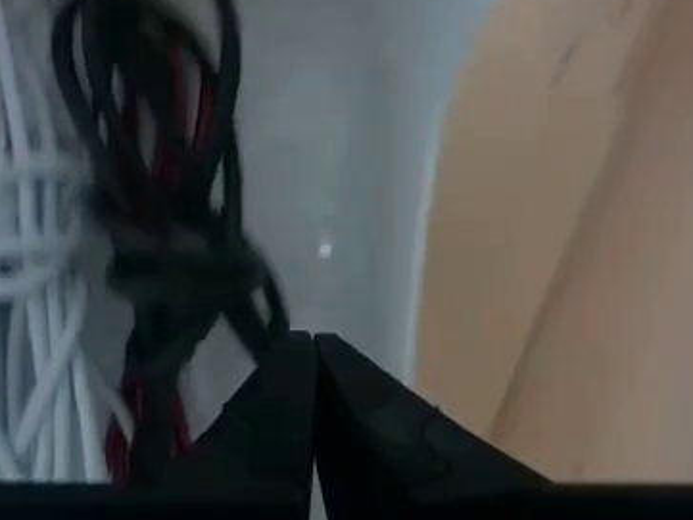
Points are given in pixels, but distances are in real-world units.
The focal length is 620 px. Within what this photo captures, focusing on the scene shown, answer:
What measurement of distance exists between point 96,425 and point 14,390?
2.4 centimetres

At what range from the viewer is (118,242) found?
0.15 m

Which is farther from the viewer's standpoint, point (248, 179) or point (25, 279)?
point (248, 179)

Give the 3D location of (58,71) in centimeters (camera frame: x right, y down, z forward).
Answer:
(-7.3, -4.8, 15.0)

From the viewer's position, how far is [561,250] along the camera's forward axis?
0.627 feet

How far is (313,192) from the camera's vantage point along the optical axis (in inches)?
7.05

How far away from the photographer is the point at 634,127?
189 mm

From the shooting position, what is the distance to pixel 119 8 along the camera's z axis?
0.15m

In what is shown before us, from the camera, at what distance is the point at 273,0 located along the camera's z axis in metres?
0.17

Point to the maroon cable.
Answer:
(148, 398)

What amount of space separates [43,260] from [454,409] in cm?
12.6

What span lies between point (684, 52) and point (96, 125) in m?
0.16

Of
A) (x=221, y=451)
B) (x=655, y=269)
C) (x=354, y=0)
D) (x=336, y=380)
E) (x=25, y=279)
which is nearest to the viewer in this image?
(x=221, y=451)

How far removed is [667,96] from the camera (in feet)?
0.62

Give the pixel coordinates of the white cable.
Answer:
[10,275]

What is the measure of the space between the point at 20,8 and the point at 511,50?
13.6cm

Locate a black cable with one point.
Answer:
(250, 294)

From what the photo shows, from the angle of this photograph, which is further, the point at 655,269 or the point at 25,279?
the point at 655,269

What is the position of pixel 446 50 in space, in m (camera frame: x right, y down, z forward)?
(0.027, -0.058, 0.178)

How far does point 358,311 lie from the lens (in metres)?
0.18
